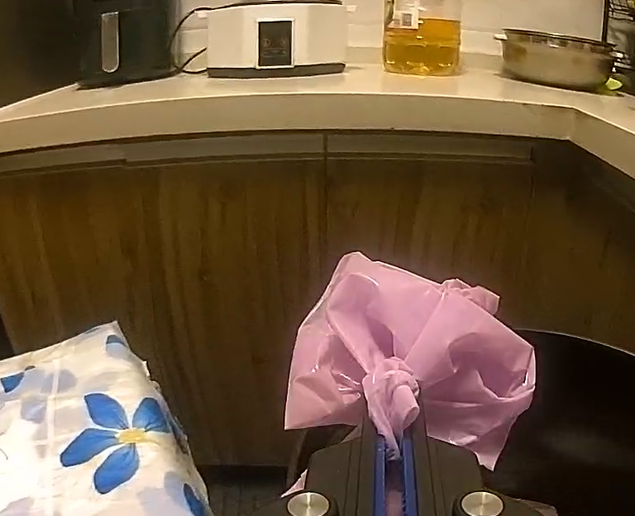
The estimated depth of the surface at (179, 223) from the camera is 29.0 inches.
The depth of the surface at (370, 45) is 44.6 inches.
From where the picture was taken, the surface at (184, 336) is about 32.4 inches away.
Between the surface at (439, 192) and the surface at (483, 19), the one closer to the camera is the surface at (439, 192).
